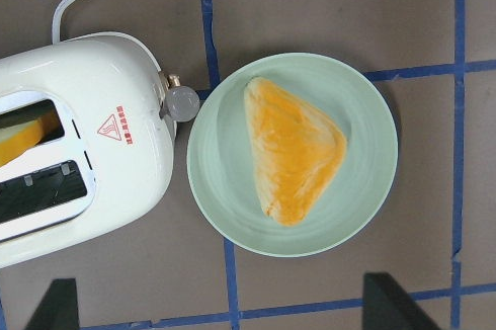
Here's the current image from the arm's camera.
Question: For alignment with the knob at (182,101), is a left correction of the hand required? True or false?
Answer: true

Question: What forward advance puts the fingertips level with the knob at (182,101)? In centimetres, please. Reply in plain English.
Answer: Looking down the gripper's axis, the fingertips are behind the knob at (182,101) by 15.6 cm.

